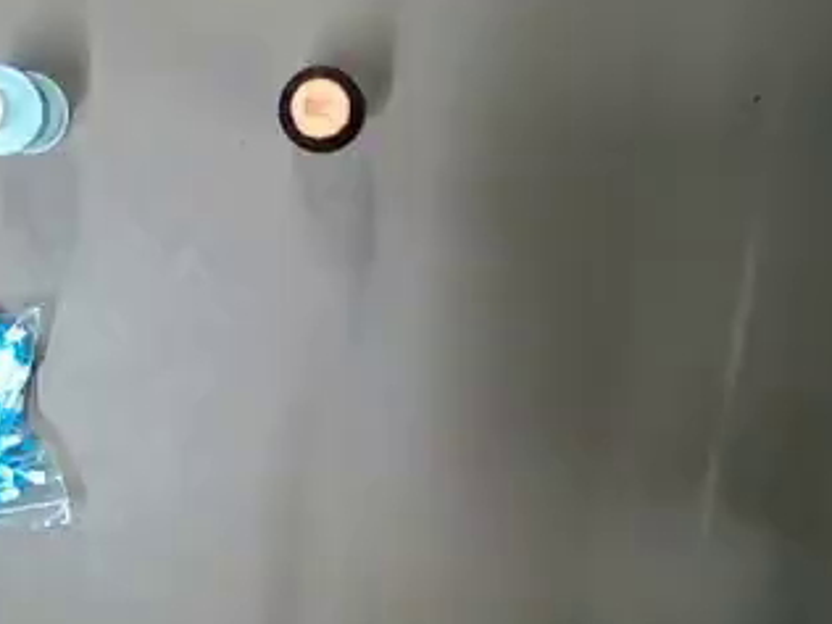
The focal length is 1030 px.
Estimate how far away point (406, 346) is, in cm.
61.4
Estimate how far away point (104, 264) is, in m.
0.605
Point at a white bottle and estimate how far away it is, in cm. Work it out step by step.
Position in the image: (3, 111)
Edges: (5, 67), (5, 154)
Size in the image = 154 - 67 = 87 px
True size ≈ 4.3 cm
Distance = focal length * true size / size in the image = 1030 * 4.3 / 87 = 50.9 cm
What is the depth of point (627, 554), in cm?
63.6
